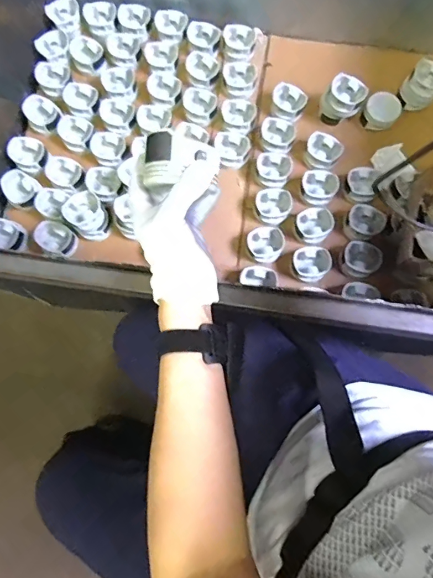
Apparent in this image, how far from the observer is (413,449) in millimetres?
356

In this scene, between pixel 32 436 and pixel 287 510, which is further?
pixel 32 436

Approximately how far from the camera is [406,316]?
1.369 feet

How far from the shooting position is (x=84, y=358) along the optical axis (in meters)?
1.24

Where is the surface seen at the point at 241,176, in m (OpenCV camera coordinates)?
(0.058, -0.257, 0.926)

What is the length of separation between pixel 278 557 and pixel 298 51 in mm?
1033

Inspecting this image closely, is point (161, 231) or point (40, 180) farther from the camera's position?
point (40, 180)

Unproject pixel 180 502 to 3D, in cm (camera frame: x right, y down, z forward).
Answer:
(-2.6, 15.4, 30.1)

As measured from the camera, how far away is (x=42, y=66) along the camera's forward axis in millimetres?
919

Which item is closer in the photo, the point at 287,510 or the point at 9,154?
the point at 287,510

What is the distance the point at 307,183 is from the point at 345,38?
418 millimetres

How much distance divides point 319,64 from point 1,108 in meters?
0.85

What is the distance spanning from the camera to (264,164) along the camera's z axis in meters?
0.91

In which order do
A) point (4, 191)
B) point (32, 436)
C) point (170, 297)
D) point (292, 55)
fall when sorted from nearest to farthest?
point (170, 297), point (4, 191), point (292, 55), point (32, 436)

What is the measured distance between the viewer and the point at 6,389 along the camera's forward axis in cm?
114.4

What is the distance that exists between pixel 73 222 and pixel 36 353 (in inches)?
21.54

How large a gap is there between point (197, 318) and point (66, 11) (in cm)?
95.2

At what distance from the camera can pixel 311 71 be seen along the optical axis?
100.9cm

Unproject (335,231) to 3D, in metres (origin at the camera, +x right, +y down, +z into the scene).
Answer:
(0.268, -0.130, 0.922)

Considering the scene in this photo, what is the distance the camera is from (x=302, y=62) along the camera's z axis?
99.7 centimetres

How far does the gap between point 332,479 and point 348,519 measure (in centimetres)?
6.5

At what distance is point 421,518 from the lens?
0.805ft

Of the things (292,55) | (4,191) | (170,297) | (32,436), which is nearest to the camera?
(170,297)
